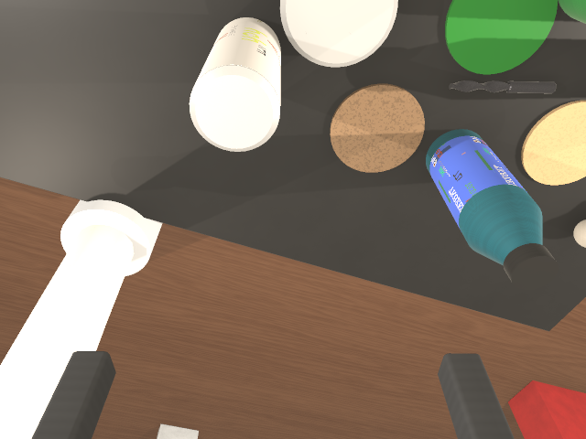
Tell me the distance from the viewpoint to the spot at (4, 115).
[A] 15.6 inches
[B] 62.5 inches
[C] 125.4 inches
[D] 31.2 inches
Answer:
A
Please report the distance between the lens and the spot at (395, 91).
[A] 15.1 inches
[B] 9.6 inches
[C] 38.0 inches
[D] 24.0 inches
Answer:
A
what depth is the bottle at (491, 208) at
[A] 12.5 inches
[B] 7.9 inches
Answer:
A
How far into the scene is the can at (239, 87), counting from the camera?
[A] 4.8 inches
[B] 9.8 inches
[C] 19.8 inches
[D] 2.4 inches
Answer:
B
